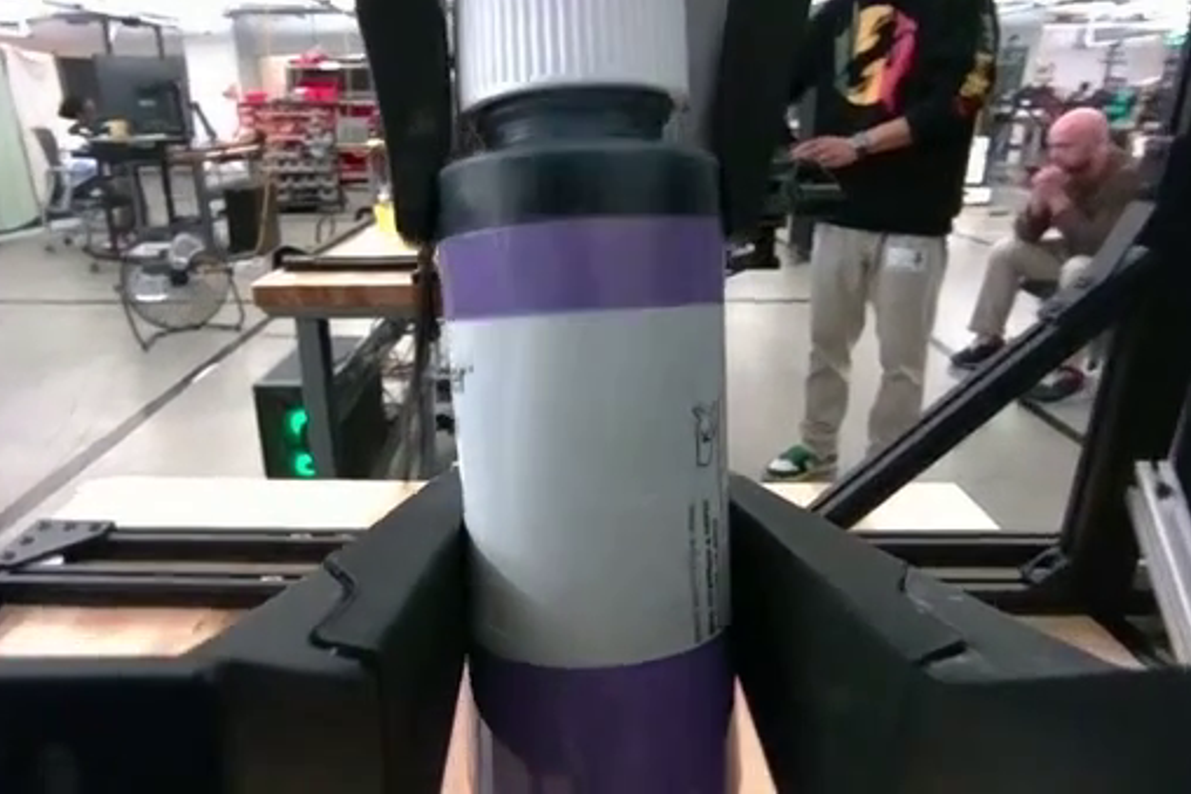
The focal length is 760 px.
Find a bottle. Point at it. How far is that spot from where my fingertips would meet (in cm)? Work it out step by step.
Where the fingertips would meet: at (606, 510), depth ≈ 11.0 cm
Bottle: at (587, 420), depth ≈ 7.4 cm
Forward = object depth − fingertip depth = 7.4 − 11.0 = -3.6 cm
Right of the fingertips ≈ -0.5 cm
Down from the fingertips ≈ -1.5 cm
Straight-line distance = √(forward² + right² + down²) = √((-3.6)² + (-0.5)² + (-1.5)²) = 3.9 cm
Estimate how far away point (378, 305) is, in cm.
157.9
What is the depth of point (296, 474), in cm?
210.2
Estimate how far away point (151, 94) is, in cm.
502.8
